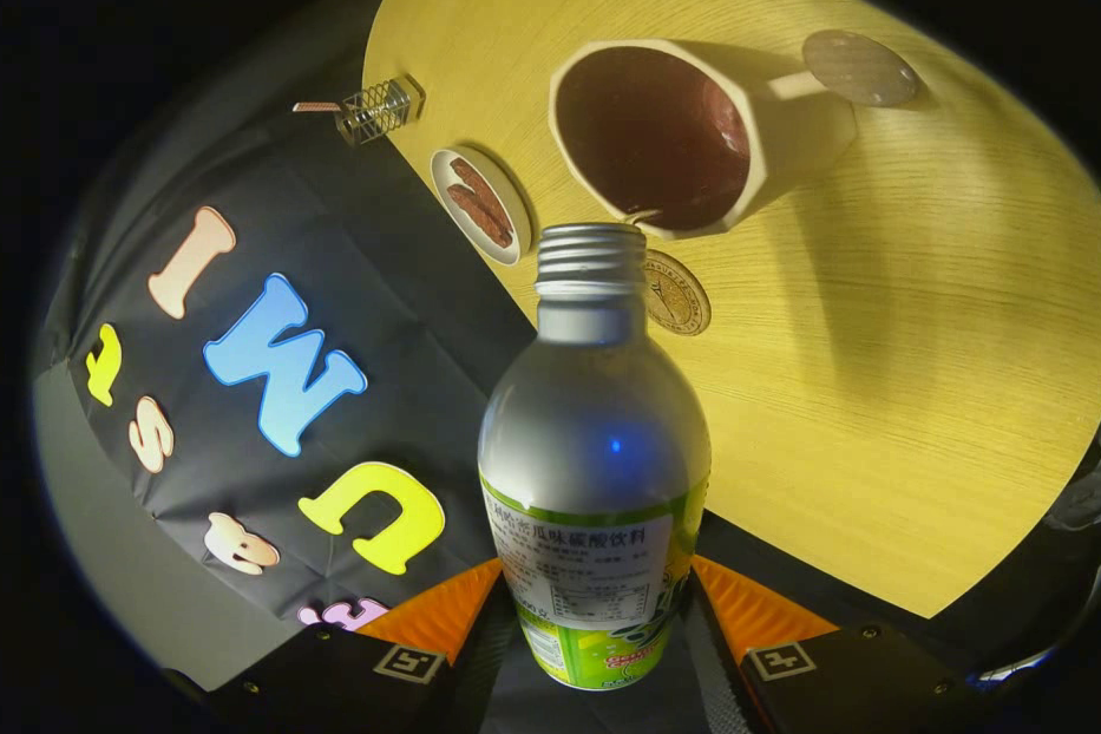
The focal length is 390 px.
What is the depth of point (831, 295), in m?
0.215
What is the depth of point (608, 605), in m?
0.097
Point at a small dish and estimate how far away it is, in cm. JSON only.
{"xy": [479, 203], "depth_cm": 40.1}
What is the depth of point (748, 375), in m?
0.352
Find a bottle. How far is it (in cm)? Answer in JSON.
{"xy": [594, 465], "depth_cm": 8.0}
